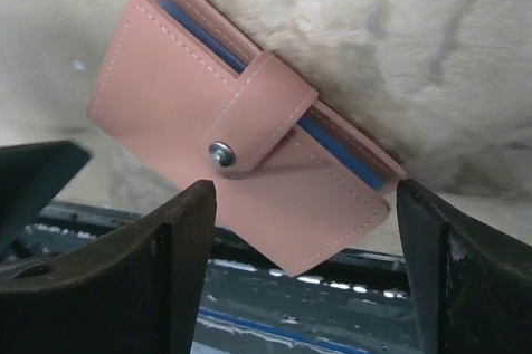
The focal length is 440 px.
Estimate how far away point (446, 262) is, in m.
0.097
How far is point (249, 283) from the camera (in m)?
0.246
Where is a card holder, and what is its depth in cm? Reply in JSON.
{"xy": [169, 99], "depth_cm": 14.7}
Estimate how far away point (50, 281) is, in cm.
6.4
